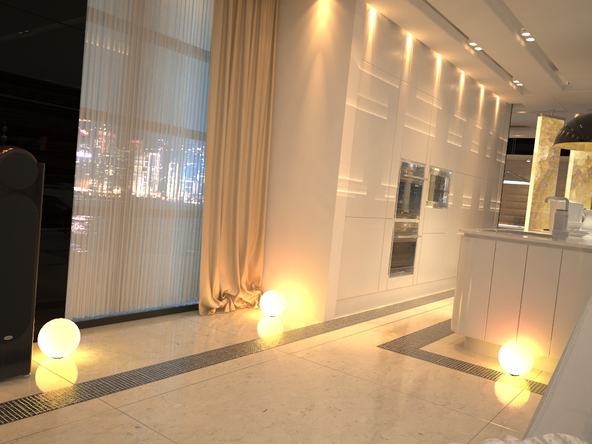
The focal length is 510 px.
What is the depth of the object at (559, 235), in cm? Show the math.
Edge pixels: (551, 234), (568, 235)
True size ≈ 12.2 cm
Size in the image = √((568 − 551)² + (235 − 234)²) = 17 px
Distance = focal length × true size / size in the image = 510 × 12.2 / 17 = 366.0 cm
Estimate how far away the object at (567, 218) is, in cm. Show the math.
Edge pixels: (566, 210), (566, 230)
True size ≈ 15.0 cm
Size in the image = 230 − 210 = 20 px
Distance = focal length × true size / size in the image = 510 × 15.0 / 20 = 382.5 cm
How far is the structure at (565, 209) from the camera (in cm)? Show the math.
Edge pixels: (556, 196), (557, 229)
True size ≈ 25.4 cm
Size in the image = √((557 − 556)² + (229 − 196)²) = 33 px
Distance = focal length × true size / size in the image = 510 × 25.4 / 33 = 392.5 cm
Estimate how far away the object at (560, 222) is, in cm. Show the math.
Edge pixels: (560, 209), (560, 237)
True size ≈ 20.4 cm
Size in the image = 237 − 209 = 28 px
Distance = focal length × true size / size in the image = 510 × 20.4 / 28 = 371.6 cm
